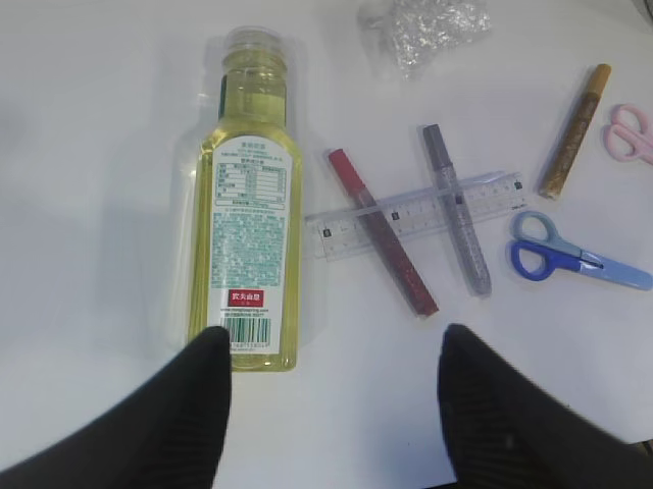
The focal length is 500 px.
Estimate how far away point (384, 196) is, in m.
0.359
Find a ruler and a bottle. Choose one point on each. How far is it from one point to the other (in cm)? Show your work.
Ruler: at (337, 234), depth: about 33.3 cm
Bottle: at (248, 191), depth: about 27.3 cm
Offset in the image plane: about 5.5 cm
Depth offset = 33.3 - 27.3 = 6.0 cm
Distance = sqrt(offset in the image plane^2 + depth offset^2) = sqrt(5.5^2 + 6.0^2) = 8.1 cm
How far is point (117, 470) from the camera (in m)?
0.065
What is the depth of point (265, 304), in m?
0.264
